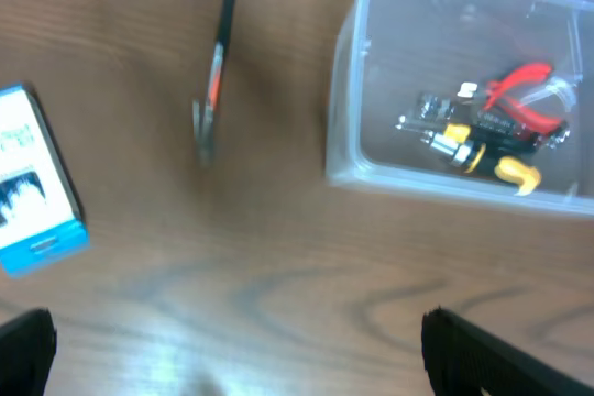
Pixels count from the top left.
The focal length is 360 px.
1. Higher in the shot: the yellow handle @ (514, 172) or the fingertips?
the yellow handle @ (514, 172)
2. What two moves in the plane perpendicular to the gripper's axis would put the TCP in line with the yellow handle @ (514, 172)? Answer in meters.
right 0.256 m, then down 0.056 m
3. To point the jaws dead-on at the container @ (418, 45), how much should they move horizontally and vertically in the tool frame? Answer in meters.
right 0.181 m, then up 0.052 m
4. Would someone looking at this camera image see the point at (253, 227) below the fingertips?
no
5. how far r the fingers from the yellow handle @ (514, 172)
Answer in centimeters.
36.3 cm
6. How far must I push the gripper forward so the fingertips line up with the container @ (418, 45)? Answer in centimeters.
34.6 cm
